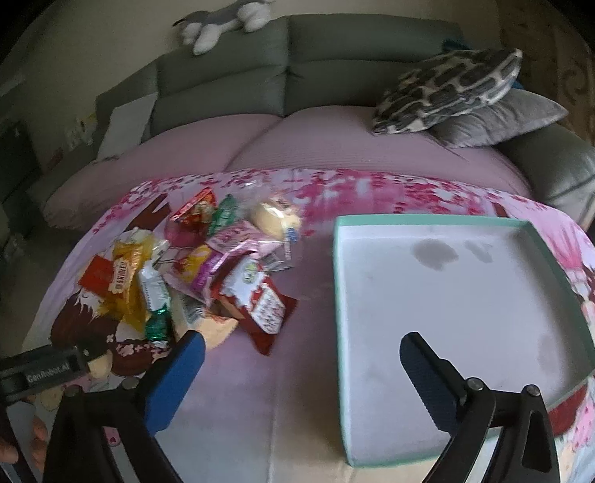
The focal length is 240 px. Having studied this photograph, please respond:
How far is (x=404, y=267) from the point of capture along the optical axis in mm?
232

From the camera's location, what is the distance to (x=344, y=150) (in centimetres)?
46.2

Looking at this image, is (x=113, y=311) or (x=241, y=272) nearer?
(x=241, y=272)

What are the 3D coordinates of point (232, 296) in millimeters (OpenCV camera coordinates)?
(-49, 40, 172)

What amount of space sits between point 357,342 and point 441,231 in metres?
0.175

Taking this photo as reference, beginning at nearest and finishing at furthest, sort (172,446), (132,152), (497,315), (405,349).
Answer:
(405,349)
(172,446)
(497,315)
(132,152)

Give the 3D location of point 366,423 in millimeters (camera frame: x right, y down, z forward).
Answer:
(50, 130, 133)

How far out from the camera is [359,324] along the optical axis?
195 mm

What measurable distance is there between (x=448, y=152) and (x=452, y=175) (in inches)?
3.51

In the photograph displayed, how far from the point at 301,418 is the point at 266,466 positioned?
1.92 inches

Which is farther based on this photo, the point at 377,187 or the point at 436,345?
the point at 377,187

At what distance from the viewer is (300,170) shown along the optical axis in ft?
1.369

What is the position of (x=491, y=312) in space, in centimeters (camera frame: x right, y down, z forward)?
(19.5, 6.6, 17.5)

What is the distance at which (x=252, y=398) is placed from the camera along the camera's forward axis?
0.523 feet

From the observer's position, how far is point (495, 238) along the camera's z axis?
0.245m

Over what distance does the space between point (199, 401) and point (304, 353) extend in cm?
10.2

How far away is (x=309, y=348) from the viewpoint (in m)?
0.188

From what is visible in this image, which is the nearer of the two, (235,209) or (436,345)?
(436,345)

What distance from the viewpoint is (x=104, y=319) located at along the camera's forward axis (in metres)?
0.226

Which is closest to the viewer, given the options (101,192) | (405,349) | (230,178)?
(405,349)

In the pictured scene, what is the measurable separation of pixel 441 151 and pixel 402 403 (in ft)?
1.576

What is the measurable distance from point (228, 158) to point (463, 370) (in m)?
0.656

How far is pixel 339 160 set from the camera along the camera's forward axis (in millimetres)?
441
